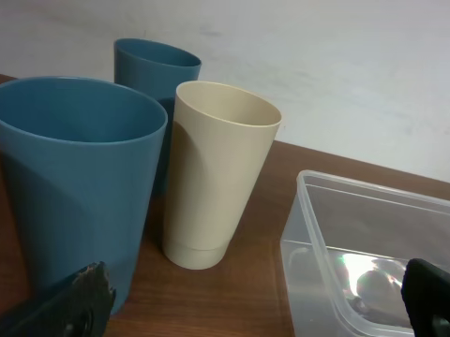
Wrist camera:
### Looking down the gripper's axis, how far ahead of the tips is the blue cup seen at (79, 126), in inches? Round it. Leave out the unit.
5

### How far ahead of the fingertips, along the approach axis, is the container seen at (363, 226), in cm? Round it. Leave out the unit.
24

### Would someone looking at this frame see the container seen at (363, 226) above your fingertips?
yes

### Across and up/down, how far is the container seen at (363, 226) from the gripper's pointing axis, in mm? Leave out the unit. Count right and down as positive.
(+126, +155)

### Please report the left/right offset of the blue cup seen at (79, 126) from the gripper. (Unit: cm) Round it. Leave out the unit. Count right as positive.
-13

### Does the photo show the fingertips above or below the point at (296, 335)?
above

